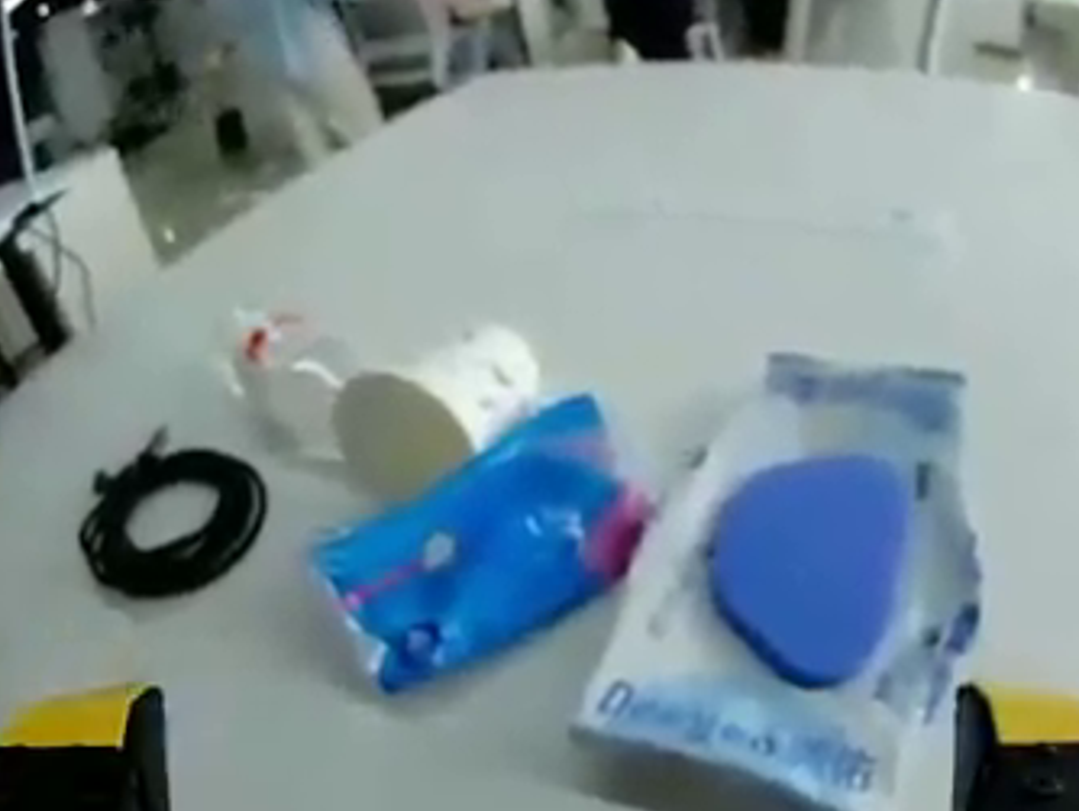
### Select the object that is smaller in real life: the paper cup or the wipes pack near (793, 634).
The paper cup

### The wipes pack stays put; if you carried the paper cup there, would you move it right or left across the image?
Right

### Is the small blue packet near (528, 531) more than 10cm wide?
Nope

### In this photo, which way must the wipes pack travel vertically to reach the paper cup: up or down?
Up

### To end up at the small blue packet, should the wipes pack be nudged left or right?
Left

